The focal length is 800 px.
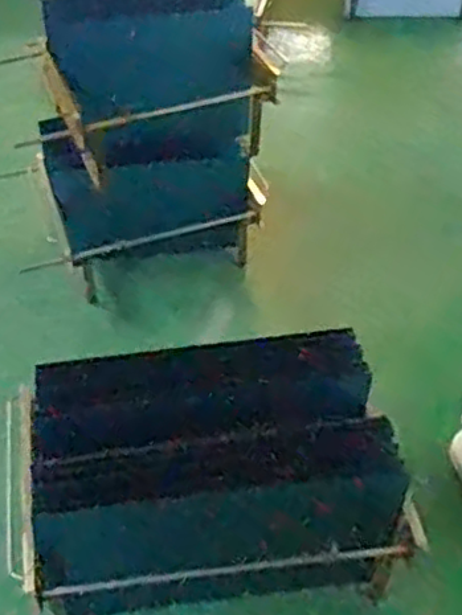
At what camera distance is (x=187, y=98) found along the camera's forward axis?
1.896m

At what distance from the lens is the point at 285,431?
4.982 ft

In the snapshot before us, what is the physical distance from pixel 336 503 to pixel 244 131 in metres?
0.880

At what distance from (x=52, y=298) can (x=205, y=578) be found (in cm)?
79.1

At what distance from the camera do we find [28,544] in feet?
4.523

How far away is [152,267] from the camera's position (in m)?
2.047

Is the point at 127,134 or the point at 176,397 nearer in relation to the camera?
the point at 176,397

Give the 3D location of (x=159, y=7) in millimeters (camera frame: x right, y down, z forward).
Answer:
(-175, -754, 1919)

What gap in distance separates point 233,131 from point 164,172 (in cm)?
19.7

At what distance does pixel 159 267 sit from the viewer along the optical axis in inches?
80.82

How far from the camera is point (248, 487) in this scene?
1515 mm

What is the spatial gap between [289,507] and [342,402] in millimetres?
204

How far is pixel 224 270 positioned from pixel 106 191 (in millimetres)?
375

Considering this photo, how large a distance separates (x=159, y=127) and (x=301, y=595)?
1036mm

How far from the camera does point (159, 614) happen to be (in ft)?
4.857

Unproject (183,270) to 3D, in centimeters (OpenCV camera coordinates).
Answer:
(-12.5, -9.9, 207.1)

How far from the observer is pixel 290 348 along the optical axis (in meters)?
1.527

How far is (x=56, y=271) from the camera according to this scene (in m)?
1.991

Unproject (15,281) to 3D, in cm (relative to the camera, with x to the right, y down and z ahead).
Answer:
(-54.2, -6.5, 197.1)

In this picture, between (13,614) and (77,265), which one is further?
(77,265)
